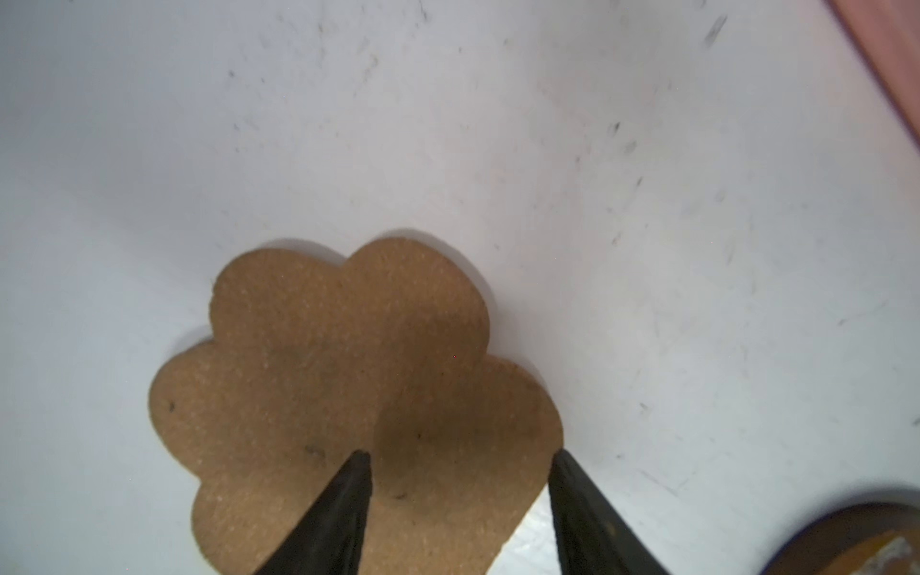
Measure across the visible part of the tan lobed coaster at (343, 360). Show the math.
True size ≈ 12.5 cm
Edge pixels: (149, 406), (554, 406)
Size in the image = 554 - 149 = 405 px
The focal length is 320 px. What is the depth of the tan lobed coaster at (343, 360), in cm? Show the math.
Depth = focal length · true size / size in the image = 320 · 12.5 / 405 = 9.9 cm
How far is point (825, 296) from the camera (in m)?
0.117
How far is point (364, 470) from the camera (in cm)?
9.0
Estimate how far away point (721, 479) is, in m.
0.120
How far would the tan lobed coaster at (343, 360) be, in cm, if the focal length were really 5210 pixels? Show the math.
Depth = focal length · true size / size in the image = 5210 · 12.5 / 405 = 160.8 cm
